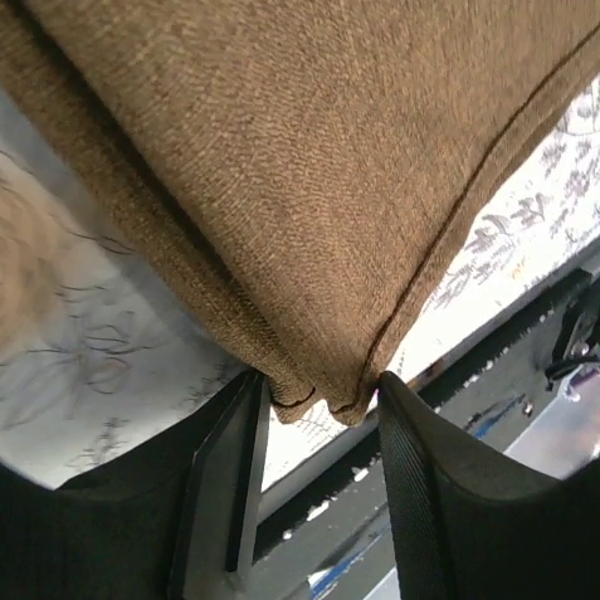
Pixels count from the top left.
Prompt: Along the approach direction, how far is the fabric at pixel (293, 137) past the fingertips? Use metres. No need to be exact. Digits only.
Response: 0.02

